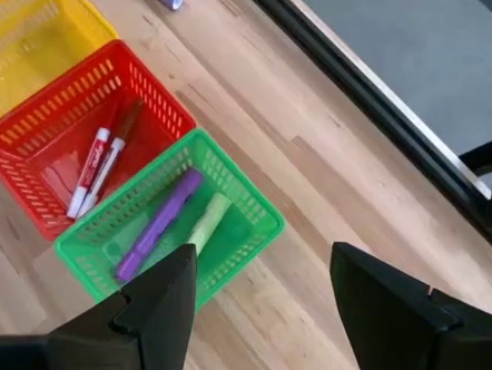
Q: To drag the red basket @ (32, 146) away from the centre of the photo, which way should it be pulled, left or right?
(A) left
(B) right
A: (A)
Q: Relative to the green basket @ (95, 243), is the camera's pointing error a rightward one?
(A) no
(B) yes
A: (B)
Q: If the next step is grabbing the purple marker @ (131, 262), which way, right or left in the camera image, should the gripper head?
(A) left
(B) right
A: (A)
